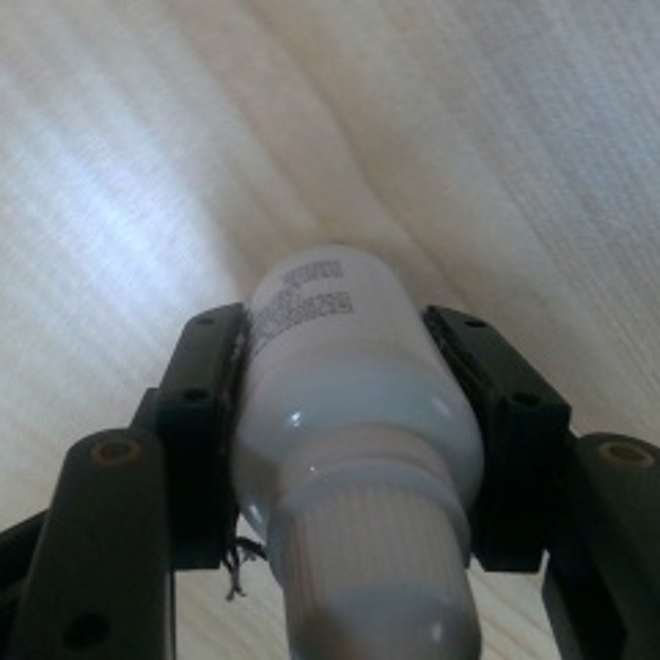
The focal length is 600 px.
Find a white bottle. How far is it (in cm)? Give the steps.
Pixel: (358, 435)
Edge pixels: (232, 452), (479, 452)
Apparent span = 479 - 232 = 247 px
True span ~ 3.1 cm
Depth = focal length * true span / apparent span = 600 * 3.1 / 247 = 7.5 cm
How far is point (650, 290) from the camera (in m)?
0.123
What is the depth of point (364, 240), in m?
0.119
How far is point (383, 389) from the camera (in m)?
0.071
